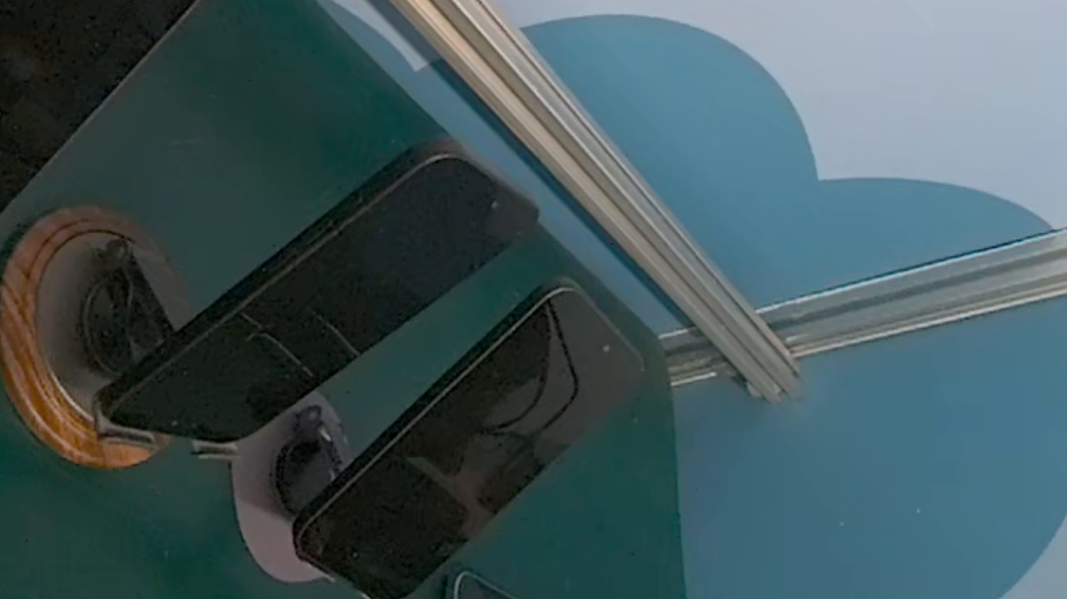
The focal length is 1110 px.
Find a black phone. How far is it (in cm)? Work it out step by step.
Position in the image: (435, 218)
Edges: (143, 430), (492, 174)
Span in the image = sqrt((492 - 143)**2 + (430 - 174)**2) = 433 px
Actual span ~ 14.6 cm
Distance = focal length * actual span / span in the image = 1110 * 14.6 / 433 = 37.4 cm
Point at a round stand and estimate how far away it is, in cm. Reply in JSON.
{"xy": [80, 245], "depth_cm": 41.0}
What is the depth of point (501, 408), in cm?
43.2
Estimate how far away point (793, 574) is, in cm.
87.8
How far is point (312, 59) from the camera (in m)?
0.59
